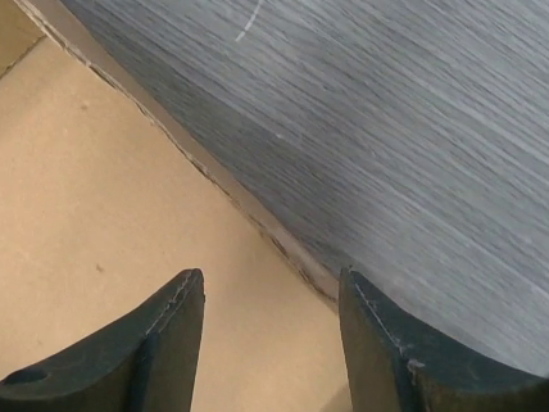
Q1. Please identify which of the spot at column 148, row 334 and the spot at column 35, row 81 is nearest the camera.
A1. Should be the spot at column 148, row 334.

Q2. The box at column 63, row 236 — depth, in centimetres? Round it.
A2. 22 centimetres.

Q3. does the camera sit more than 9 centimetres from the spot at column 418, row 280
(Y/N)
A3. Y

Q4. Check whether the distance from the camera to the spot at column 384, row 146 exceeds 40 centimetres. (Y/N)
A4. N

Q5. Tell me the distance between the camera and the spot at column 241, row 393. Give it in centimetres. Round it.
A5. Roughly 22 centimetres.

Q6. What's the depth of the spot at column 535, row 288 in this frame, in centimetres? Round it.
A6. Looks like 21 centimetres.

